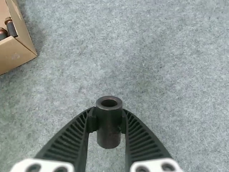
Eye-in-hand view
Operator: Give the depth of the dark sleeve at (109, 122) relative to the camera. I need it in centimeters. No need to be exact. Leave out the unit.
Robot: 12
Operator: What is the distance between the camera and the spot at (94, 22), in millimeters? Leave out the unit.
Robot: 325
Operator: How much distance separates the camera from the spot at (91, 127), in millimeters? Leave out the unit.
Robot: 122
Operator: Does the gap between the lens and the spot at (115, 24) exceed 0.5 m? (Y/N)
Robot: N
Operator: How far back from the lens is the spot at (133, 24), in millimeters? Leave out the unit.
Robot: 318
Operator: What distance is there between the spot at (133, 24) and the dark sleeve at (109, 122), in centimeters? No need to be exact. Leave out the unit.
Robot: 25
